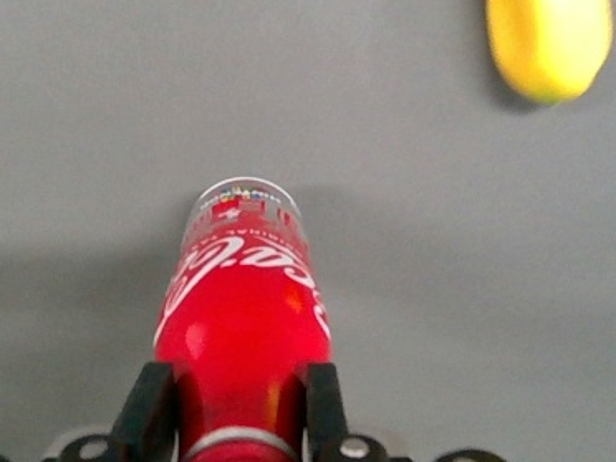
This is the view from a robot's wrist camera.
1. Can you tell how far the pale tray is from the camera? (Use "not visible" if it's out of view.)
not visible
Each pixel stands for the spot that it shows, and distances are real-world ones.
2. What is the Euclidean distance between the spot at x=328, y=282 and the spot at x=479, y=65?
About 14.1 cm
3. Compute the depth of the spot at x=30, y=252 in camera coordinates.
About 33.1 cm
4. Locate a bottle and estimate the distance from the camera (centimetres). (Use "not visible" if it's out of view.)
x=237, y=297, 16.2 cm
